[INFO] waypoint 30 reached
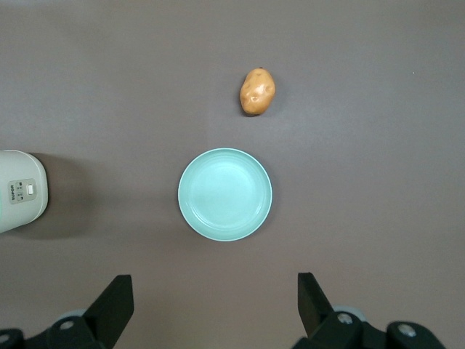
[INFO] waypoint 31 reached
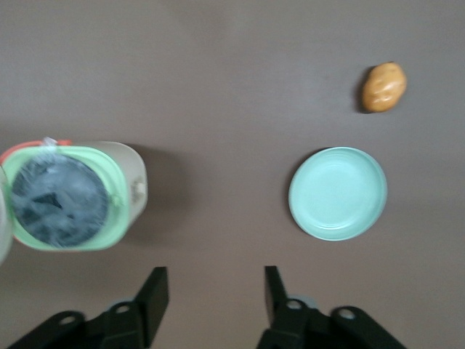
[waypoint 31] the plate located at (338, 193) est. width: 20.7 cm
